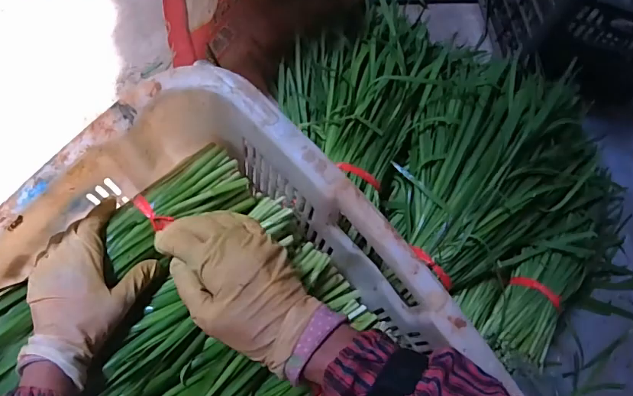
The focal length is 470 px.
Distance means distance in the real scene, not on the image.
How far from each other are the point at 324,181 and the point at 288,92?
1.260ft

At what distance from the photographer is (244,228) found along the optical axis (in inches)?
14.79

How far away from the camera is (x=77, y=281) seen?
348 millimetres

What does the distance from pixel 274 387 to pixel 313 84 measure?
0.455 metres

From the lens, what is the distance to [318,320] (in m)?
0.341

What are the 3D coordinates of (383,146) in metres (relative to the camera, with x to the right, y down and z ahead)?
(0.088, -0.067, 0.609)

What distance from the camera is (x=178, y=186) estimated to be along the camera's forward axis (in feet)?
1.402

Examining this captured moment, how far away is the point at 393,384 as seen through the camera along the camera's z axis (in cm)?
30.2

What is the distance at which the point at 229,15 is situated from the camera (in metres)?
0.784

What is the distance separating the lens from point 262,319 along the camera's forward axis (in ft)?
1.112

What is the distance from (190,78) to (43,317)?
241mm

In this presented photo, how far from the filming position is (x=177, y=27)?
0.593 meters

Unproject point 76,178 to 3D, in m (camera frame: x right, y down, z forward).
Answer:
(-0.201, -0.019, 0.362)

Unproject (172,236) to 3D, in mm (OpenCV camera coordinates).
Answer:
(-116, 30, 365)

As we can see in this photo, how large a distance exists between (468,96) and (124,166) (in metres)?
0.492

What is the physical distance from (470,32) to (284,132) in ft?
2.206

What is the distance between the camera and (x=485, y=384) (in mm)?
293
